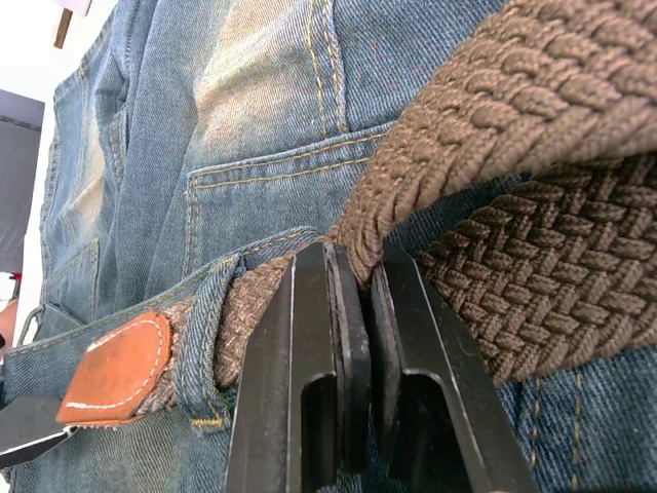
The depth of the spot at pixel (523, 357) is 7cm.
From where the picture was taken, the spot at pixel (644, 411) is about 7cm away.
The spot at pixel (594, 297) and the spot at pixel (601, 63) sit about 4cm from each other.
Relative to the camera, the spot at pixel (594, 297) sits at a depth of 7cm.
